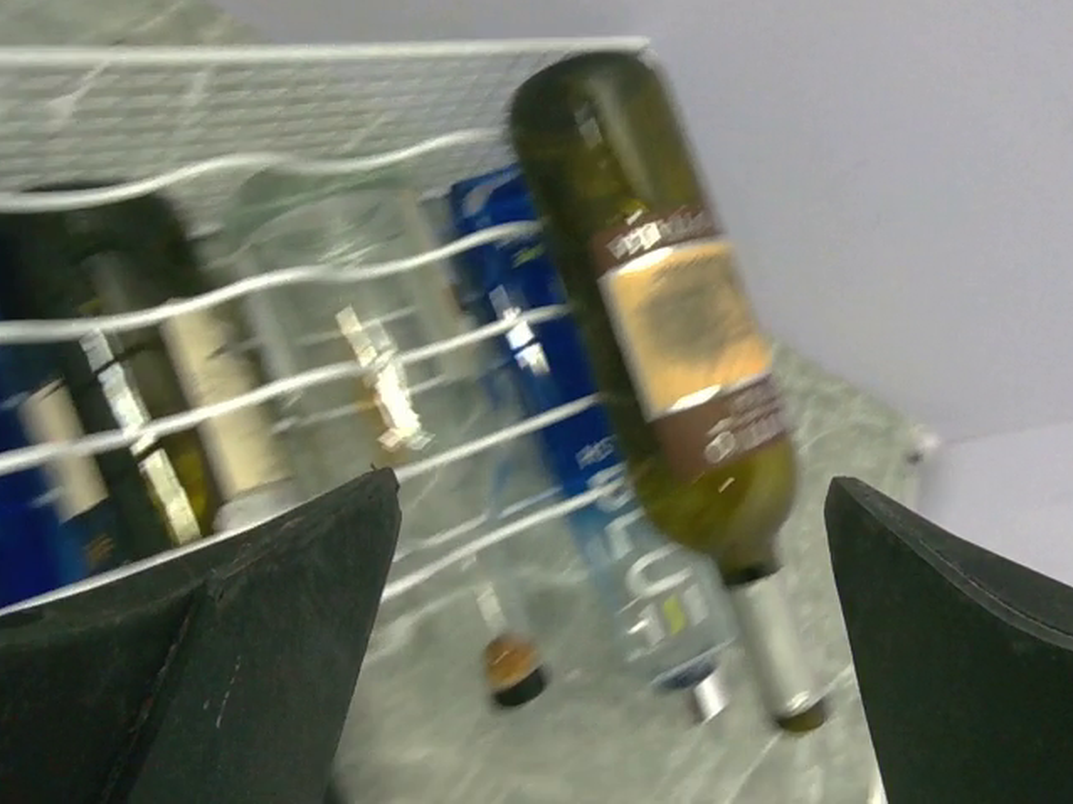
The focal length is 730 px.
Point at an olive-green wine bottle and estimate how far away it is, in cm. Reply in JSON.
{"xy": [641, 249], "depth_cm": 28.0}
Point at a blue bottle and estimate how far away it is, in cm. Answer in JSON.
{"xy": [656, 581], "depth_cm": 37.4}
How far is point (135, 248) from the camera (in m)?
0.26
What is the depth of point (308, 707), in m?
0.11
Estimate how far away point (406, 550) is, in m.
0.38
